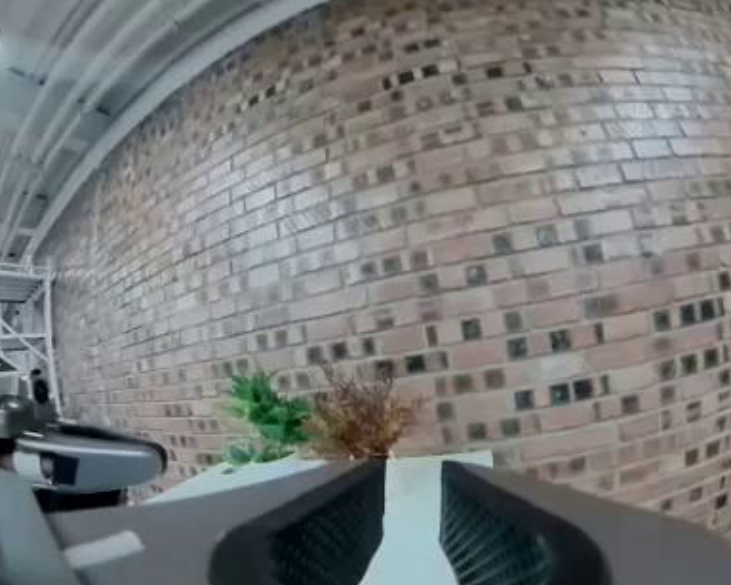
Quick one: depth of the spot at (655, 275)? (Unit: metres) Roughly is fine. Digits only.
0.45
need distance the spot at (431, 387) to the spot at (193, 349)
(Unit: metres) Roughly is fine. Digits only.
0.80
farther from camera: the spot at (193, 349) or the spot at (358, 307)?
spot at (193, 349)
